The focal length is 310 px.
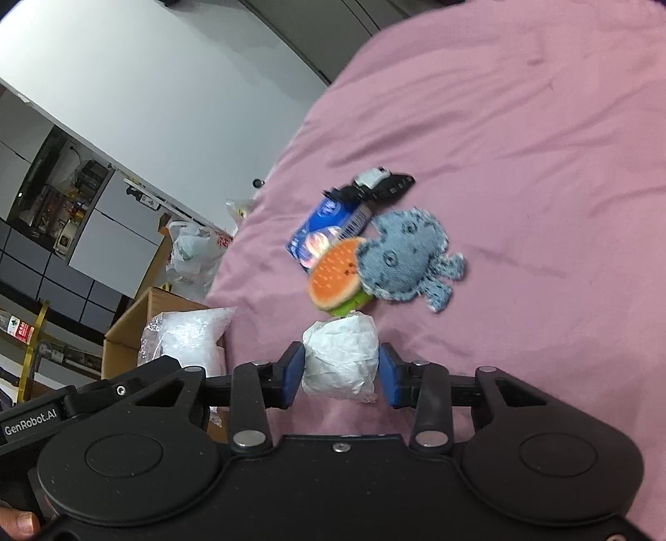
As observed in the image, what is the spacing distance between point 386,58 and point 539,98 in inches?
10.02

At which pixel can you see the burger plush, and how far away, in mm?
[335, 275], 213 mm

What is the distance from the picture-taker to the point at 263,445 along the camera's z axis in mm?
55

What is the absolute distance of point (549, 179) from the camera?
0.514 feet

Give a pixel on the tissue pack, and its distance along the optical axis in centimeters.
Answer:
(329,225), 24.9 centimeters

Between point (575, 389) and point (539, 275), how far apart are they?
6.5cm

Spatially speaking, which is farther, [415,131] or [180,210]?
[180,210]

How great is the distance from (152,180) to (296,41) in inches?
36.60

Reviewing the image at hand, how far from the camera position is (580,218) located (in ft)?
0.444

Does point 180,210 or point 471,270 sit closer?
point 471,270

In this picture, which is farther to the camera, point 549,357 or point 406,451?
point 549,357

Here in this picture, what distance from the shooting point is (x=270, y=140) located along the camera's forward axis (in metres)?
1.331

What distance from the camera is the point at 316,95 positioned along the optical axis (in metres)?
1.408

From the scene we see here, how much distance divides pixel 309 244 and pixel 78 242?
7.911 ft

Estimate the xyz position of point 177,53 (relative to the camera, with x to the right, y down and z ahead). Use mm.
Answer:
(-679, -917, 911)

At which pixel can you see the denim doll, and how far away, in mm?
(406, 260), 188 mm

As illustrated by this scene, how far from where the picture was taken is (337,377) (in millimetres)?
130

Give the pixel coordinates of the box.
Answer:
(137, 329)

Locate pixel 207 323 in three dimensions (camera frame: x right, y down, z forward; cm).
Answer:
(-7.9, 2.9, 17.1)

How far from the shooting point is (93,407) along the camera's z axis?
9.5cm

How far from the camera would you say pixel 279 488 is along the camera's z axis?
44mm
